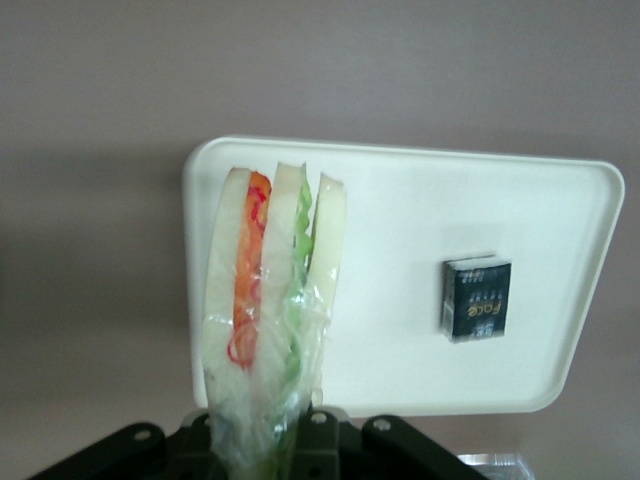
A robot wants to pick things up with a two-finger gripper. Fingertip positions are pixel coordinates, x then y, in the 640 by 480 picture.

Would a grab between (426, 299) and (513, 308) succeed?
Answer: Yes

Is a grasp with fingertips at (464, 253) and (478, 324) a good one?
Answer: No

